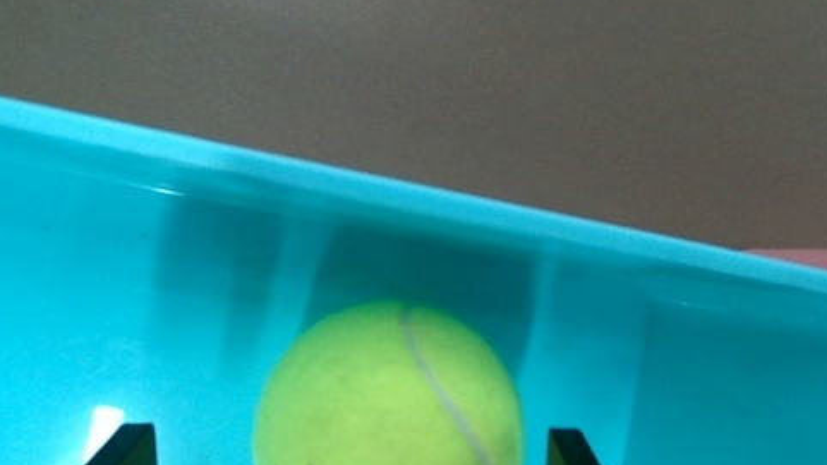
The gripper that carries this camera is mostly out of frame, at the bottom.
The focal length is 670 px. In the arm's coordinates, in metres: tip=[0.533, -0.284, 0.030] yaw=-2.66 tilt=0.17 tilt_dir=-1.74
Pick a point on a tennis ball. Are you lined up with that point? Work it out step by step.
Tennis ball: at (388, 431)
Going straight down, the gripper lands at: (358, 443)
Error right in the picture ~ 0.005 m
Error up in the picture ~ 0.010 m
Picture right, in the arm's axes = (cos(yaw), sin(yaw)) = (cos(-2.66), sin(-2.66)) = (-0.886, -0.463)
Picture up, in the arm's axes = (-sin(yaw), cos(yaw)) = (0.463, -0.886)
Move = error right * picture right + error up * picture up = 0.005 * (-0.886, -0.463) + 0.010 * (0.463, -0.886) = (0.000, -0.011) m
Target = tip + move = (0.533, -0.284) + (0.000, -0.011) = (0.533, -0.295) m
Length of the move = sqrt(0.000**2 + (-0.011)**2) = 0.011 m
Lined up (within 0.02 m)? 0.011 < 0.02, so yes
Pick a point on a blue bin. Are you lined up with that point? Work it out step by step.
Blue bin: at (60, 268)
Going straight down, the gripper lands at: (358, 443)
Error right in the picture ~ -0.082 m
Error up in the picture ~ 0.043 m
Picture right, in the arm's axes = (cos(yaw), sin(yaw)) = (cos(-2.66), sin(-2.66)) = (-0.886, -0.463)
Picture up, in the arm's axes = (-sin(yaw), cos(yaw)) = (0.463, -0.886)
Move = error right * picture right + error up * picture up = -0.082 * (-0.886, -0.463) + 0.043 * (0.463, -0.886) = (0.093, 0.000) m
Target = tip + move = (0.533, -0.284) + (0.093, 0.000) = (0.626, -0.284) m
Length of the move = sqrt(0.093**2 + 0.000**2) = 0.093 m
Lined up (within 0.02 m)? 0.093 >= 0.02, so no
